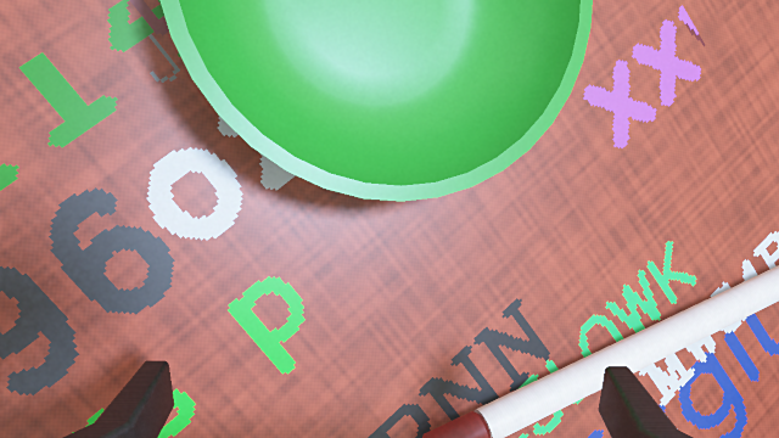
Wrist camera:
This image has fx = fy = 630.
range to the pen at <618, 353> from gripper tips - 7.5 cm
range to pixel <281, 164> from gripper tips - 4.3 cm
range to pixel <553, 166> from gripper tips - 7.6 cm
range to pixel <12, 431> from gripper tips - 7.4 cm
